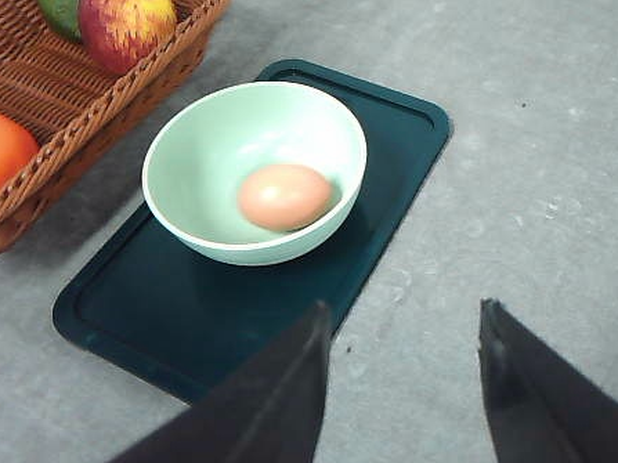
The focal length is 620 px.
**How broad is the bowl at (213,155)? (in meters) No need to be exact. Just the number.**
0.13

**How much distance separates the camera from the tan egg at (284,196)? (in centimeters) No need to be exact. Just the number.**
39

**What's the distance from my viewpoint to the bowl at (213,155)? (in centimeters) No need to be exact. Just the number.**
42

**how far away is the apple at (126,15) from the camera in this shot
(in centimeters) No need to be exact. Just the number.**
45

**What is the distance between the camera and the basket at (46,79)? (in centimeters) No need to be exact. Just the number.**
51

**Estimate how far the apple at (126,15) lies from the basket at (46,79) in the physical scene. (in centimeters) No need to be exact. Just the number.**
11

